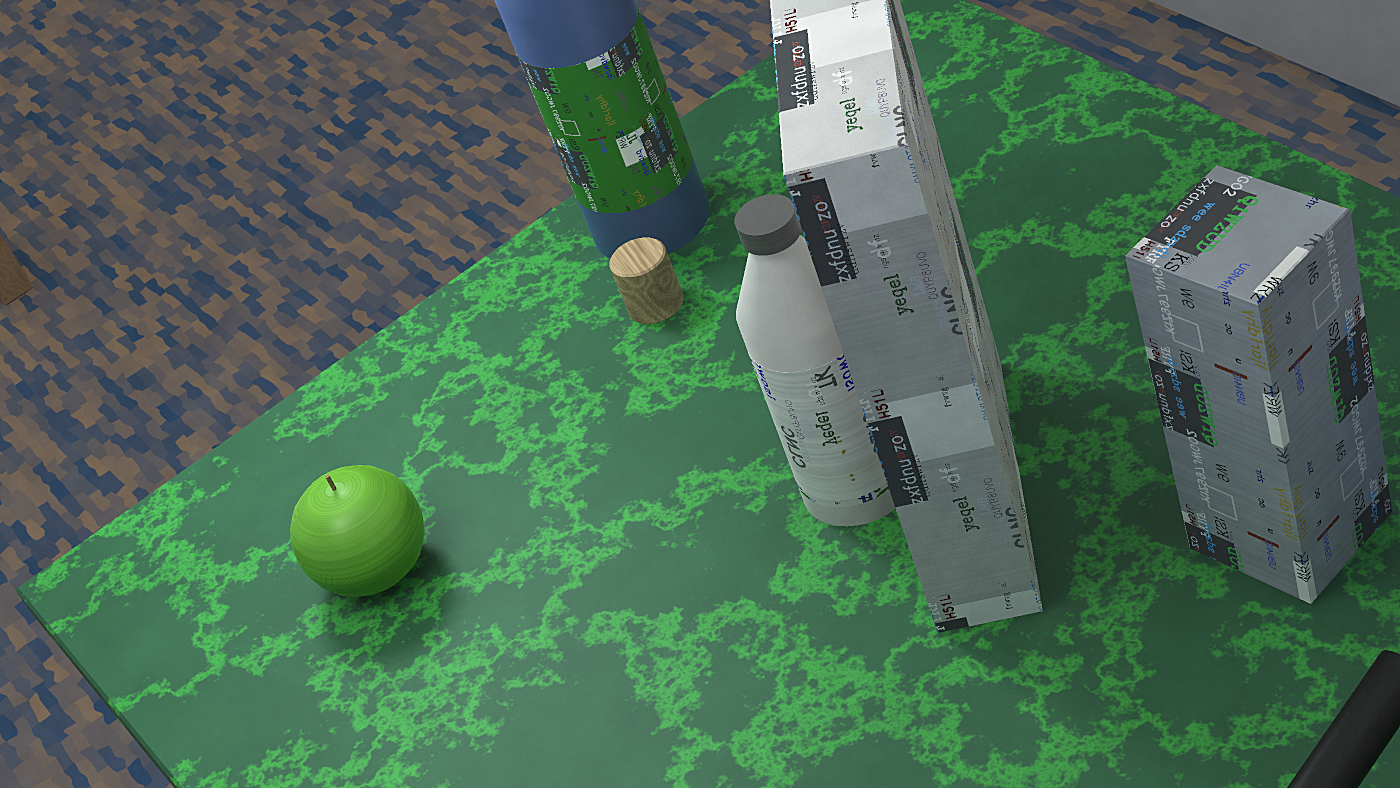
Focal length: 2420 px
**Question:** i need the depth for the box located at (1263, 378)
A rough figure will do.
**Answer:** 1.1 metres

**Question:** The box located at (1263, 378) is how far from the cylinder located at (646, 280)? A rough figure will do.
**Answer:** 0.5 metres

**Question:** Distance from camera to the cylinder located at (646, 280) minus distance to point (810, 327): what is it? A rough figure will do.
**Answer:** 0.2 metres

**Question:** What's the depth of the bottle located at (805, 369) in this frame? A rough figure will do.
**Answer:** 1.2 metres

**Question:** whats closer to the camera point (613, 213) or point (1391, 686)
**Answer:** Point (1391, 686)

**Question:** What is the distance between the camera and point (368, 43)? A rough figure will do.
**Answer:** 3.5 metres

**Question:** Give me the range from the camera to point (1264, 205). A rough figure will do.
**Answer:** 1.1 metres

